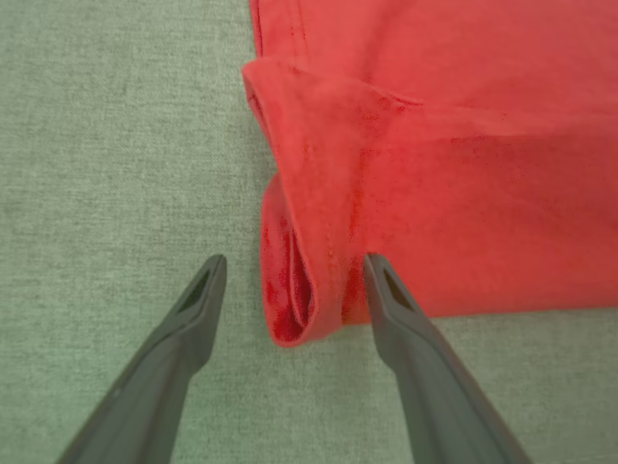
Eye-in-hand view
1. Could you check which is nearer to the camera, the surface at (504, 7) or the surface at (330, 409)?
The surface at (330, 409) sits closer.
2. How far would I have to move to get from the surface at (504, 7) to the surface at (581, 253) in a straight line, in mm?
About 117 millimetres.
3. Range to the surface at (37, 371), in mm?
I'd say 99 millimetres.
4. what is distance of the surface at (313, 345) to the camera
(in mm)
Somewhere near 111 millimetres.
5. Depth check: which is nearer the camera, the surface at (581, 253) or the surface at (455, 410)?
The nearer one is the surface at (455, 410).
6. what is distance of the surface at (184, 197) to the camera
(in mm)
It's roughly 120 millimetres from the lens.
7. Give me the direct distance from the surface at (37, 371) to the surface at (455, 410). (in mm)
About 119 millimetres apart.
